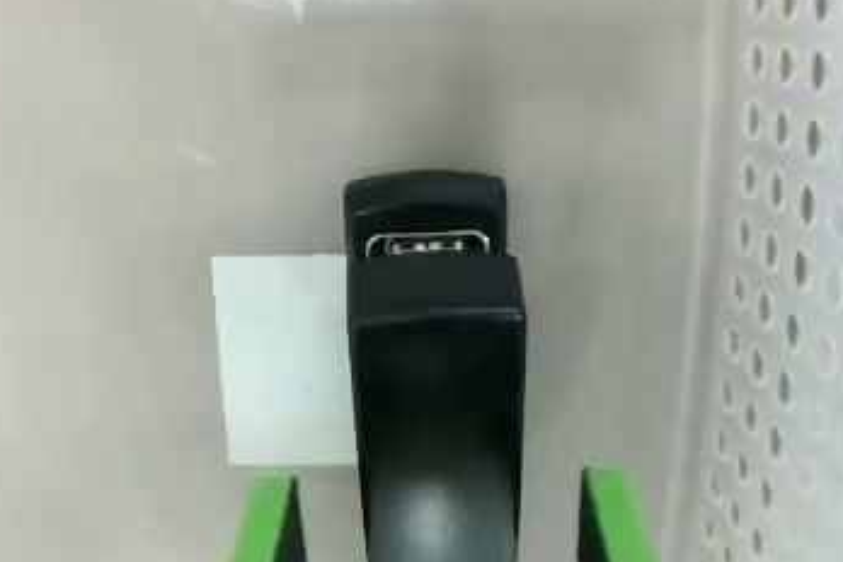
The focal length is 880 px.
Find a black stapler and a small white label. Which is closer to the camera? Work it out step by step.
Black stapler: pixel (434, 451), depth ≈ 14.1 cm
Small white label: pixel (279, 357), depth ≈ 19.0 cm
Comparison: 14.1 < 19.0
Answer: black stapler
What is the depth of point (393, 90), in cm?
17.3
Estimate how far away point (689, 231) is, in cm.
18.5
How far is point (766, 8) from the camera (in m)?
0.16
